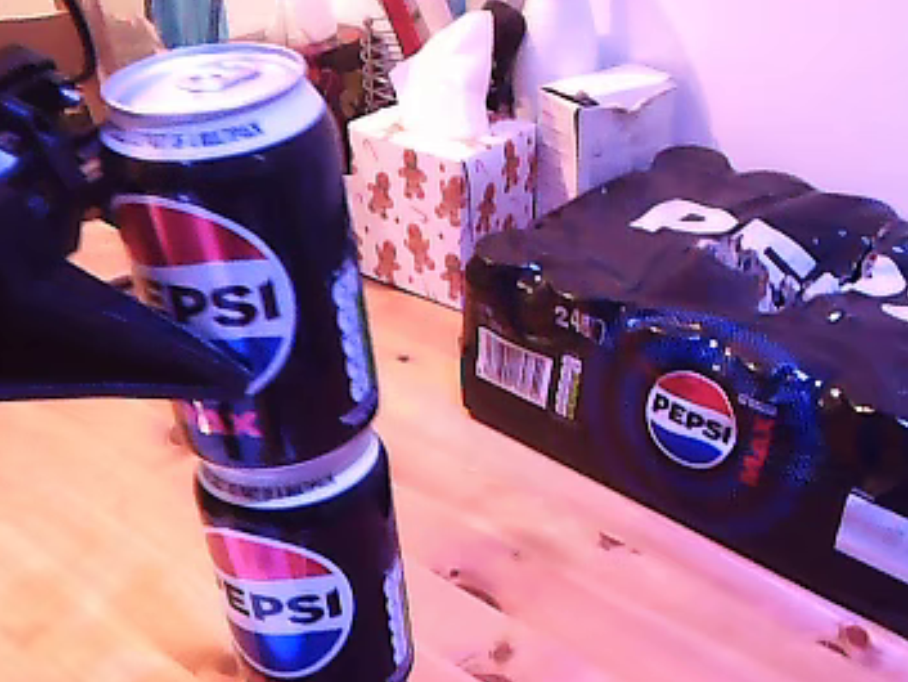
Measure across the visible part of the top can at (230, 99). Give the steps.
True size: about 5.3 cm
Opposite edges: (109, 111), (314, 92)
Size in pixels = sqrt((314 - 109)^2 + (111 - 92)^2) = 206 px
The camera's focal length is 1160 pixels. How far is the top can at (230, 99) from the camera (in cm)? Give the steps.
Distance from the camera = focal length * true size / size in pixels = 1160 * 5.3 / 206 = 29.8 cm
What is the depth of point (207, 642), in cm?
62.2
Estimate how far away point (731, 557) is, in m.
0.674
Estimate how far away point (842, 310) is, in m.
0.663
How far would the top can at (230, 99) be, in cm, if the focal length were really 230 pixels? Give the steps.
Distance from the camera = focal length * true size / size in pixels = 230 * 5.3 / 206 = 5.9 cm
